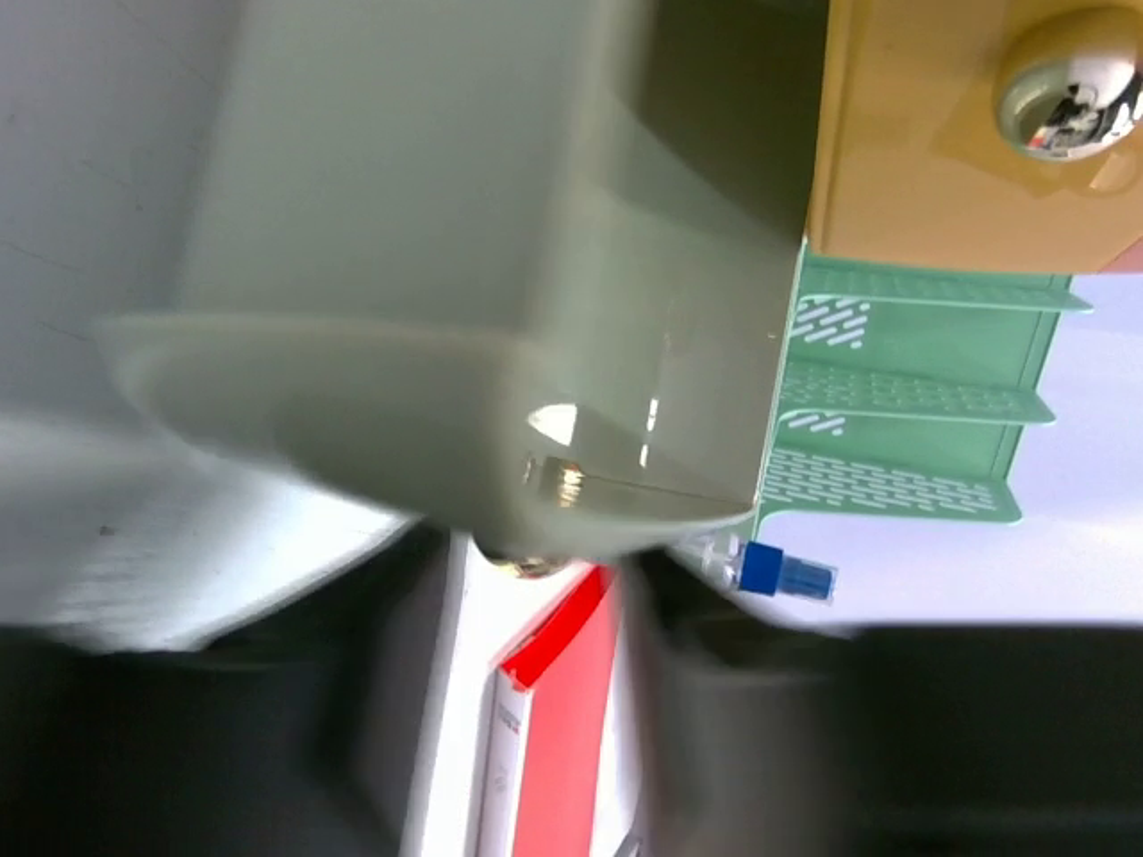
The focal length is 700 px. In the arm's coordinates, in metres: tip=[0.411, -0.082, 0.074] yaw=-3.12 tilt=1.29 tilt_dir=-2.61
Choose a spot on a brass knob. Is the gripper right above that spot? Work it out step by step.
Brass knob: pixel (1068, 88)
Where the gripper would land: (319, 477)
Offset right in the picture ≈ 0.022 m
Offset up in the picture ≈ 0.082 m
Picture right, in the arm's axes = (cos(yaw), sin(yaw)) = (cos(-3.12), sin(-3.12)) = (-1.000, -0.022)
Picture up, in the arm's axes = (-sin(yaw), cos(yaw)) = (0.022, -1.000)
Move = offset right · picture right + offset up · picture up = 0.022 · (-1.000, -0.022) + 0.082 · (0.022, -1.000) = (-0.020, -0.082) m
New position = tip + move = (0.411, -0.082) + (-0.020, -0.082) = (0.391, -0.164) m
Distance to move = √((-0.020)² + (-0.082)²) = 0.084 m
Lined up (within 0.02 m)? 0.084 ≥ 0.02, so no
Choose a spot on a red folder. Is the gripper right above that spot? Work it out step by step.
Red folder: pixel (549, 704)
Where the gripper would land: (319, 477)
Offset right in the picture ≈ 0.111 m
Offset up in the picture ≈ -0.166 m
Picture right, in the arm's axes = (cos(yaw), sin(yaw)) = (cos(-3.12), sin(-3.12)) = (-1.000, -0.022)
Picture up, in the arm's axes = (-sin(yaw), cos(yaw)) = (0.022, -1.000)
Move = offset right · picture right + offset up · picture up = 0.111 · (-1.000, -0.022) + (-0.166) · (0.022, -1.000) = (-0.115, 0.164) m
New position = tip + move = (0.411, -0.082) + (-0.115, 0.164) = (0.296, 0.082) m
Distance to move = √((-0.115)² + 0.164²) = 0.200 m
Lined up (within 0.02 m)? 0.200 ≥ 0.02, so no
